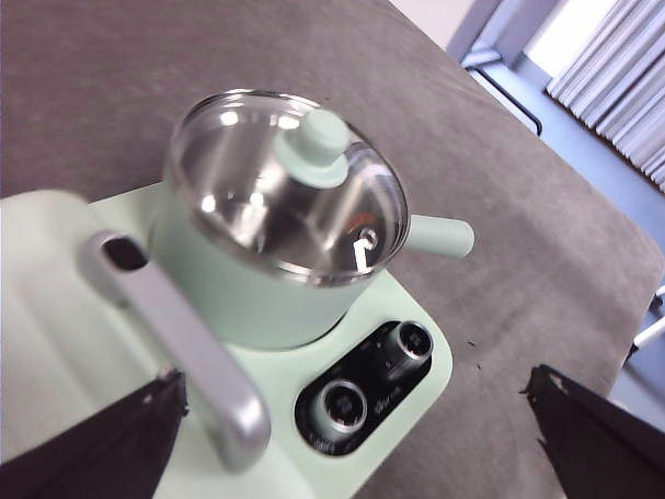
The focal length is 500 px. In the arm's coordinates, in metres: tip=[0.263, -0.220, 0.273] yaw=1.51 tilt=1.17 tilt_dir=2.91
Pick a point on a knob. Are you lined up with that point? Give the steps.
Knob: at (340, 406)
Going straight down, the gripper lands: below the image
Error right in the image ≈ 0.054 m
Error up in the image ≈ 0.092 m
Image right, in the arm's axes = (cos(yaw), sin(yaw)) = (cos(1.51), sin(1.51)) = (0.061, 0.998)
Image up, in the arm's axes = (-sin(yaw), cos(yaw)) = (-0.998, 0.061)
Move = error right × image right + error up × image up = 0.054 × (0.061, 0.998) + 0.092 × (-0.998, 0.061) = (-0.089, 0.060) m
New position = tip + move = (0.263, -0.220) + (-0.089, 0.060) = (0.174, -0.160) m
Length of the move = √((-0.089)² + 0.060²) = 0.107 m
Lined up (within 0.02 m)? 0.107 ≥ 0.02, so no
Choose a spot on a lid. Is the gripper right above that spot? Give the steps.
Lid: at (278, 180)
Going straight down, the gripper lands: below the image
Error right in the image ≈ -0.019 m
Error up in the image ≈ 0.181 m
Image right, in the arm's axes = (cos(yaw), sin(yaw)) = (cos(1.51), sin(1.51)) = (0.061, 0.998)
Image up, in the arm's axes = (-sin(yaw), cos(yaw)) = (-0.998, 0.061)
Move = error right × image right + error up × image up = -0.019 × (0.061, 0.998) + 0.181 × (-0.998, 0.061) = (-0.182, -0.008) m
New position = tip + move = (0.263, -0.220) + (-0.182, -0.008) = (0.081, -0.228) m
Length of the move = √((-0.182)² + (-0.008)²) = 0.182 m
Lined up (within 0.02 m)? 0.182 ≥ 0.02, so no
